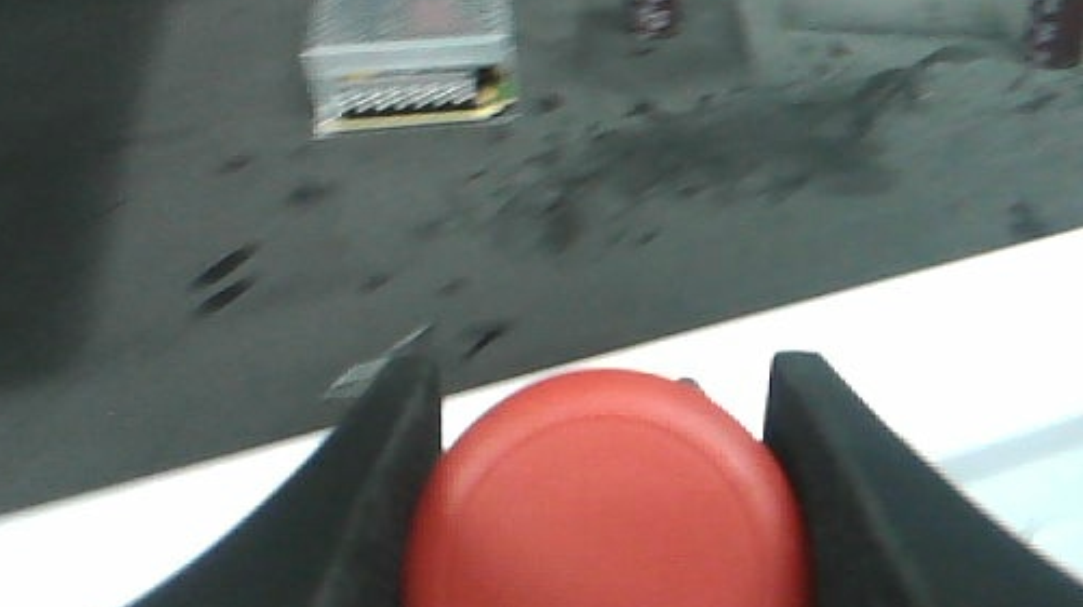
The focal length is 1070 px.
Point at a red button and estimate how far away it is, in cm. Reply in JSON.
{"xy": [608, 551], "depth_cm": 9.4}
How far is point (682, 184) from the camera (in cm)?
48.1
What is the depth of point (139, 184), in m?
0.496
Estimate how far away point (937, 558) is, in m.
0.078
